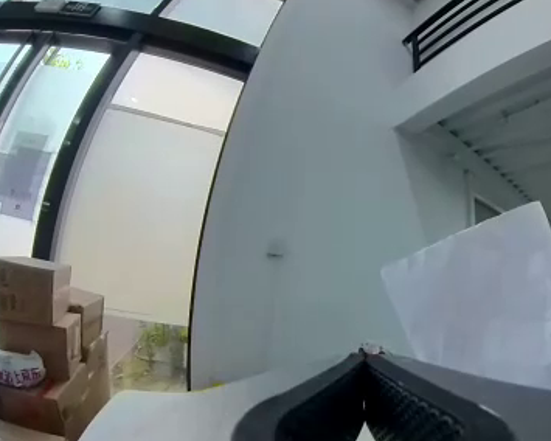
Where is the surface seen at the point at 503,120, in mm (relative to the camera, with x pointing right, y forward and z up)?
(1928, 1369, 996)

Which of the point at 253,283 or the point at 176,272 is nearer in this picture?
the point at 253,283

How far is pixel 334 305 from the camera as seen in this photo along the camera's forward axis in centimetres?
129.3

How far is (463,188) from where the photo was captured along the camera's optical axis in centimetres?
190.6

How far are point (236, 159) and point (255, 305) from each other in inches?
30.10

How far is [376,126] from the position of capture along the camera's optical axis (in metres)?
1.642

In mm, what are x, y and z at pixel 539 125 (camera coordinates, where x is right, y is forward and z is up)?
(2267, 1183, 995)

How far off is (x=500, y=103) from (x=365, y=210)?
5.099 feet

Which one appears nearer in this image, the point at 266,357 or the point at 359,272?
the point at 266,357

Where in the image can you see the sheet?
[491, 303]

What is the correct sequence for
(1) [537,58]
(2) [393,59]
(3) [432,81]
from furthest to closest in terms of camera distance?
(2) [393,59]
(3) [432,81]
(1) [537,58]

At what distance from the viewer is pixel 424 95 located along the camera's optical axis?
145.3 cm

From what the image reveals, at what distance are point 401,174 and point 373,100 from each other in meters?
0.659

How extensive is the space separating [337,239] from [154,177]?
119.0 centimetres

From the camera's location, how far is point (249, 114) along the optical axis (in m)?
1.366

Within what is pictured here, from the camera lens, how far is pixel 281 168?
136.4cm

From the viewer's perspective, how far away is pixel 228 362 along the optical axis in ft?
3.578

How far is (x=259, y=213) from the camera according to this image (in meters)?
1.283
